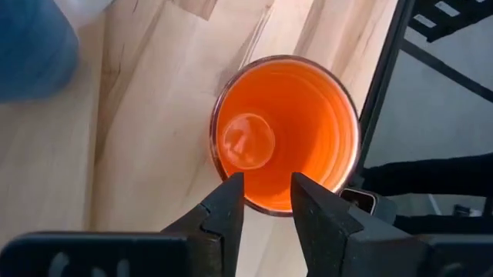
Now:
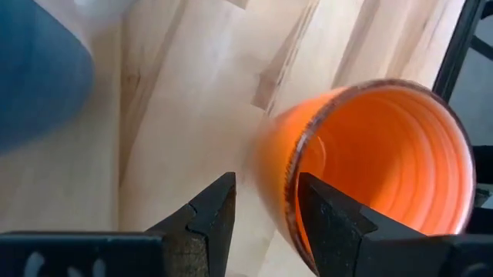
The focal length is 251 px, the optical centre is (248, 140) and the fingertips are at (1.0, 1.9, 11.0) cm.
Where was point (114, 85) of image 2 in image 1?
[95, 73]
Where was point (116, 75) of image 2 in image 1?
[98, 66]
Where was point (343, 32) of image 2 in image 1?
[290, 41]
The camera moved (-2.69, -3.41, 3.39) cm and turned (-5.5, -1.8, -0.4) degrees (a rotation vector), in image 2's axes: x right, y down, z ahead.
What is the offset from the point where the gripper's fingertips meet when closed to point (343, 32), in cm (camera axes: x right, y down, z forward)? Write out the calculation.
In image 1: (290, 41)
Lens distortion: small
With the camera's turn undone = (290, 41) rotated by (5.5, 1.8, 0.4) degrees = (301, 12)
Disparity in x = 301 - 343 = -42 px
Pixels from centre = 301 - 248 = 53 px
Depth = (focal length * move right - pixels from centre * move ahead) / disparity = (251 * (-2.69) - 53 * 3.39) / (-42) = (-675.19 - 179.67) / (-42) = -854.86 / (-42) = 20.4 cm
Right of the camera = (x - centre x) * depth / focal length = (343 - 248) * 20.4 / 251 = 7.7 cm
Down from the camera = (y - centre y) * depth / focal length = (32 - 140) * 20.4 / 251 = -8.8 cm
From the fingertips = (right, down, depth) - fingertips = (7.7, -8.8, 20.4) - (1.0, 1.9, 11.0) = (6.7, -10.7, 9.4) cm
If I closed now, would that point be between the fingertips? no
